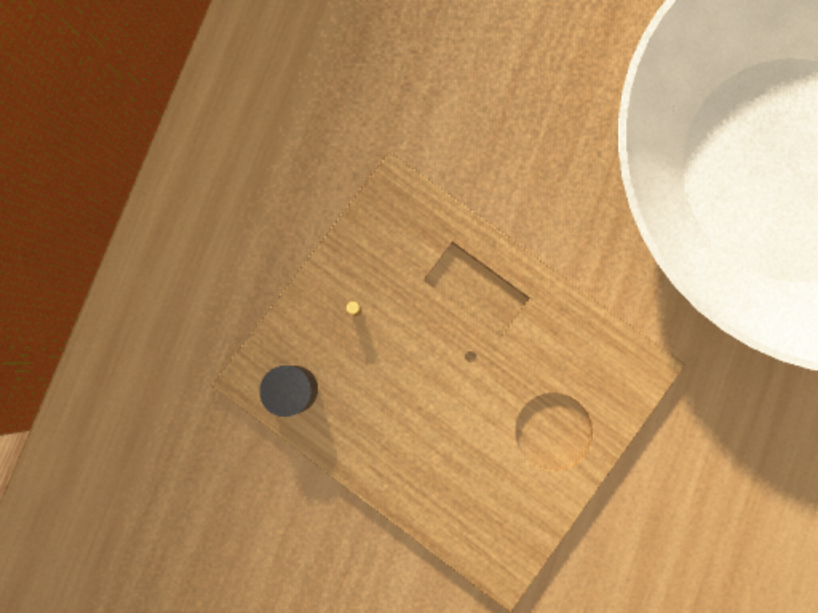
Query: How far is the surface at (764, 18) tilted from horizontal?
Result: 44 deg
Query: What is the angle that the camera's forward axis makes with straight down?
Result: 5 deg
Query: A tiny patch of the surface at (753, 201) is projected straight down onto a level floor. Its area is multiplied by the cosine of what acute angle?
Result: 0 deg
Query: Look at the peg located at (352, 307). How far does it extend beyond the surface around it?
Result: 2 centimetres
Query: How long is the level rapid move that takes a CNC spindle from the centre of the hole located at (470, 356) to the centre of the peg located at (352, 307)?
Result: 6 centimetres
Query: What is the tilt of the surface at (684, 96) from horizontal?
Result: 43 deg
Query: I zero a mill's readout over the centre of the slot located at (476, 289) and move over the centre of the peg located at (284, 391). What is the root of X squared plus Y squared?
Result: 11 centimetres
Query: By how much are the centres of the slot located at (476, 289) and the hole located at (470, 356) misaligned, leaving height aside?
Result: 3 centimetres
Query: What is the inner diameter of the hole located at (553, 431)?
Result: 4 centimetres
